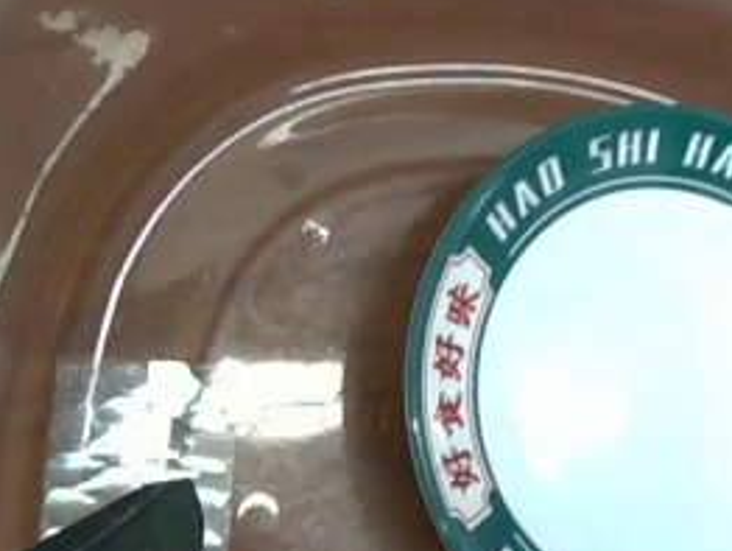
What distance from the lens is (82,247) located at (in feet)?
1.170

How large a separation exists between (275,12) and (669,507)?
0.208 meters

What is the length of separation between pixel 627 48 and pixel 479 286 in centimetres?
10.8

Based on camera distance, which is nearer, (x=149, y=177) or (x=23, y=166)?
(x=23, y=166)

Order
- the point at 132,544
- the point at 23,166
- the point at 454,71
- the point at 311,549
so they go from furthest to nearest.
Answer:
the point at 454,71 > the point at 311,549 > the point at 23,166 > the point at 132,544

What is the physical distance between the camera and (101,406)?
1.163 ft

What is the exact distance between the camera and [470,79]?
0.394 meters

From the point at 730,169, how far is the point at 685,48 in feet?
0.152

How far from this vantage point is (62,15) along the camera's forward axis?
0.829 feet

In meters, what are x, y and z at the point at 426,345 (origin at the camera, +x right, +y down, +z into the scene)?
(0.019, 0.022, 0.338)

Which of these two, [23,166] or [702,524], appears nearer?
[23,166]

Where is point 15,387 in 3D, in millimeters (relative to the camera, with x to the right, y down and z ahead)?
(-105, 34, 350)

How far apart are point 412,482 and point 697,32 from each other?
0.187 meters

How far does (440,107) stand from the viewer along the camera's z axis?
393 mm

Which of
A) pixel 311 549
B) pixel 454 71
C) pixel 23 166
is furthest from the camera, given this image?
pixel 454 71

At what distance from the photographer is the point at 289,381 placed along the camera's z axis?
36.9 cm

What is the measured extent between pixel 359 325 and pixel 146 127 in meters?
0.093

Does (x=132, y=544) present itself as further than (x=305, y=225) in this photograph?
No

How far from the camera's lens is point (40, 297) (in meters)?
0.354

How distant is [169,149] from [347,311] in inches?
3.06

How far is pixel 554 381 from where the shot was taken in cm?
36.2

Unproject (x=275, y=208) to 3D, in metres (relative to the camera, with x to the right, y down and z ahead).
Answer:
(-0.029, -0.022, 0.378)

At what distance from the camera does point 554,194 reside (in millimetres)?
366
